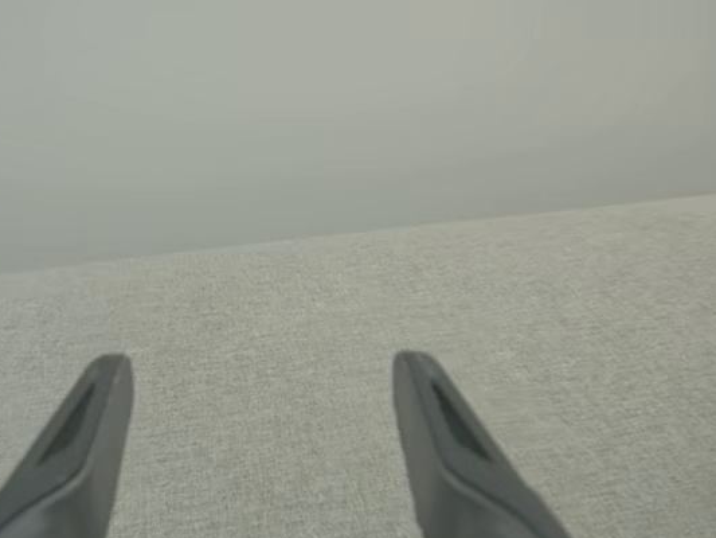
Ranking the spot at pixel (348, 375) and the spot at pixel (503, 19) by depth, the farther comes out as the spot at pixel (503, 19).
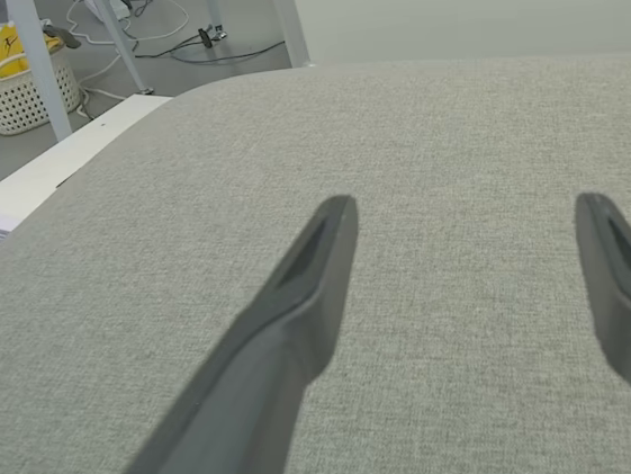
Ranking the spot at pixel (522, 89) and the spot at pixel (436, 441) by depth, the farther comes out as the spot at pixel (522, 89).
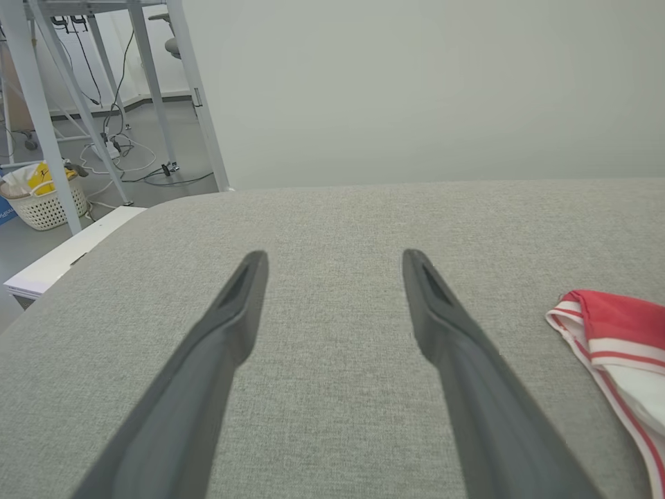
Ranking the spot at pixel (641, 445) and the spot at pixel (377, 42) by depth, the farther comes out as the spot at pixel (377, 42).
